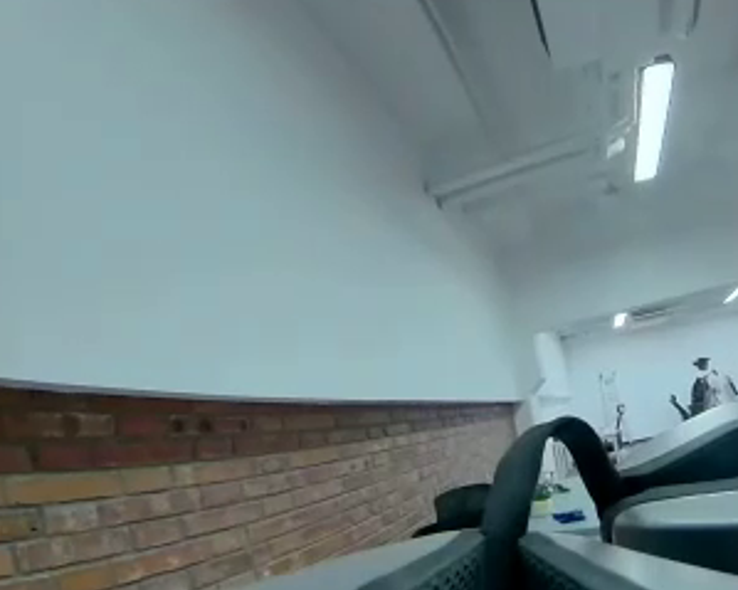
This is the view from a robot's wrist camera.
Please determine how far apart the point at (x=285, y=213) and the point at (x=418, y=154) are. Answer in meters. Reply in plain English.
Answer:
1.48 metres
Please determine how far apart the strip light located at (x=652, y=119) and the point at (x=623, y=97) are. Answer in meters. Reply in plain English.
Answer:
0.23 metres
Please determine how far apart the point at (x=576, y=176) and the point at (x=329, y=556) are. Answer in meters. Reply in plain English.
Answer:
2.92 metres
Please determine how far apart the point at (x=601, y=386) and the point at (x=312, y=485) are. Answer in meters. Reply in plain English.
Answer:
5.77 metres
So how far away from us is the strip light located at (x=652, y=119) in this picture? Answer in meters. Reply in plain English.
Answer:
About 1.73 metres.
